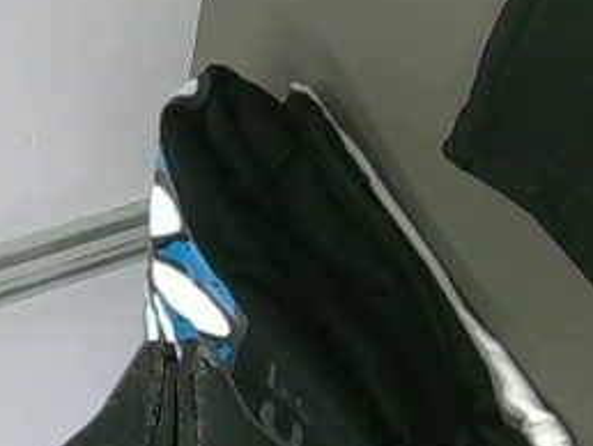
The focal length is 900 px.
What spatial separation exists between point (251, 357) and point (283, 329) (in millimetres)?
64

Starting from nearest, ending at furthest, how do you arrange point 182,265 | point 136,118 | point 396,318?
point 396,318
point 182,265
point 136,118

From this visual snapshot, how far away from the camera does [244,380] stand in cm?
41.3

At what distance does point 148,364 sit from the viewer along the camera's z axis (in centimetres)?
12.7

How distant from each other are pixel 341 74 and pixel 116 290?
27.0 centimetres

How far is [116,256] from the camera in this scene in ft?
1.997

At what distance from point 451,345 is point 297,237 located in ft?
0.233

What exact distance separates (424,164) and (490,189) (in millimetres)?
37

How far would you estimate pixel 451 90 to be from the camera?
34.2 centimetres

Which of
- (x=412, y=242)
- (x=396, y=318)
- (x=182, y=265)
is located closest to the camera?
(x=396, y=318)

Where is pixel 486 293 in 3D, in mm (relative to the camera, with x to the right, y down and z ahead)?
(72, 27, 359)

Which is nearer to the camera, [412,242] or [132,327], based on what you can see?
[412,242]

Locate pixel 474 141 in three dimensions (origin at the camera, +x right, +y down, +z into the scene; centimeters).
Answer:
(5.9, -2.7, 31.4)

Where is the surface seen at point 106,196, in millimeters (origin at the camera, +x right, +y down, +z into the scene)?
(-128, -17, 593)

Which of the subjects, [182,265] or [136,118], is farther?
[136,118]

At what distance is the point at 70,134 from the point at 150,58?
0.067 m

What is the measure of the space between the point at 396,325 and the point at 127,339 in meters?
0.285

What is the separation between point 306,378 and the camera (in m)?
0.331

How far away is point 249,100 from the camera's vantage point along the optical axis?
1.218 feet

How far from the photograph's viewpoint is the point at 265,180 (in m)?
0.362

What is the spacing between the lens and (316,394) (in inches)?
12.88

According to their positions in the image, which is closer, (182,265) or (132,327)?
(182,265)

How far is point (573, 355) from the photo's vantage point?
0.327 m
